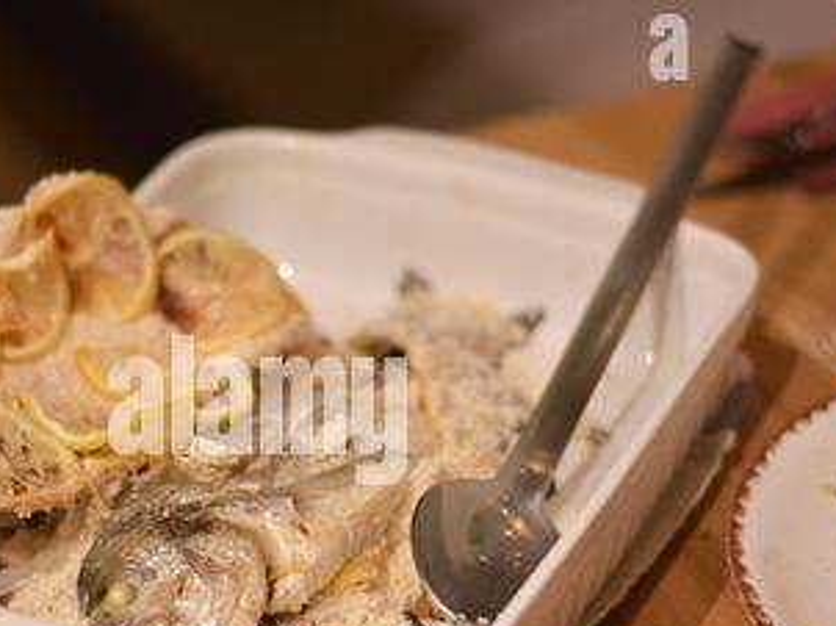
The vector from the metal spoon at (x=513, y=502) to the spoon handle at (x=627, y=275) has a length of 0.113 m.
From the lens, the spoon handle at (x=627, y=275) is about 0.927 m away.
